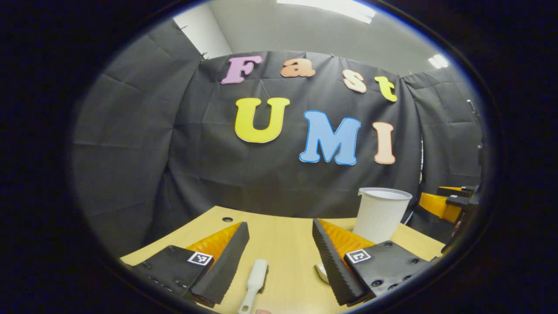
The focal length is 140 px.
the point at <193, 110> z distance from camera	593 mm
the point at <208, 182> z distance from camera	596 mm
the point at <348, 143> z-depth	552 mm
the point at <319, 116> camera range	559 mm
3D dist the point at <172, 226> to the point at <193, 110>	794 mm
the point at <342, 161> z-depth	552 mm
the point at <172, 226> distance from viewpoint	586 mm
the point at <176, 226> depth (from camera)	587 mm
